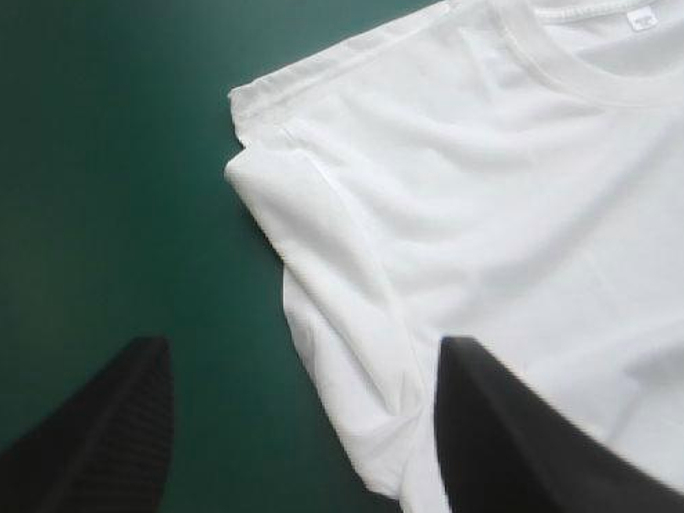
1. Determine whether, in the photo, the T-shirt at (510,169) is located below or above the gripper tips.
above
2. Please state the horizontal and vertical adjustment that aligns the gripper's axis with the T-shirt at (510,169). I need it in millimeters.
126 mm right, then 53 mm down
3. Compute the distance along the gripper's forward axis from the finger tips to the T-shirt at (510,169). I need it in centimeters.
28.7 cm
